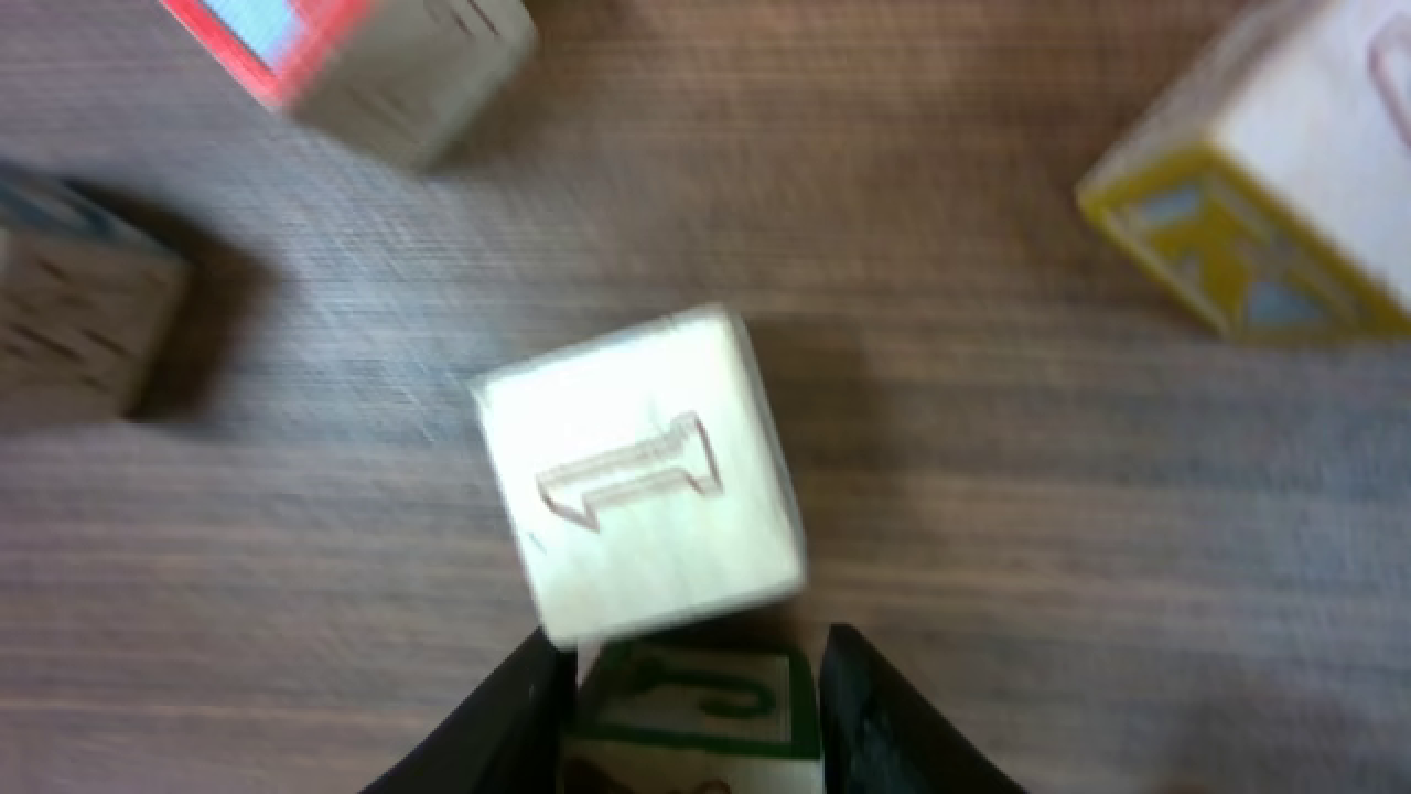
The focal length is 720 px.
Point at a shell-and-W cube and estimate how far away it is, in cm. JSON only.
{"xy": [697, 717], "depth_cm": 8.4}
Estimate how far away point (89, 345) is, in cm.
10.1
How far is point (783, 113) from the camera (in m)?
0.10
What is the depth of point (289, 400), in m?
0.11
